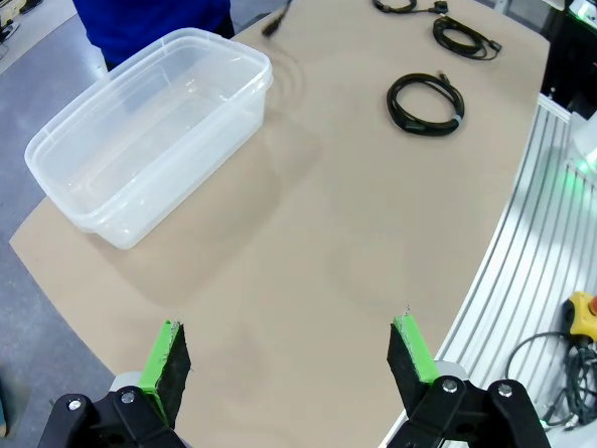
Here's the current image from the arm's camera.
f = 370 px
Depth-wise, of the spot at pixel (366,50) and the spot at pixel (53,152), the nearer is the spot at pixel (53,152).
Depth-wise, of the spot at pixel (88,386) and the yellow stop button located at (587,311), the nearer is the yellow stop button located at (587,311).
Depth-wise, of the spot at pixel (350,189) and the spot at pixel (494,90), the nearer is the spot at pixel (350,189).
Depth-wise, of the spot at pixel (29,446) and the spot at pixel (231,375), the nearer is the spot at pixel (231,375).
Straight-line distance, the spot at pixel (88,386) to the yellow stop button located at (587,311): 1.537 m.
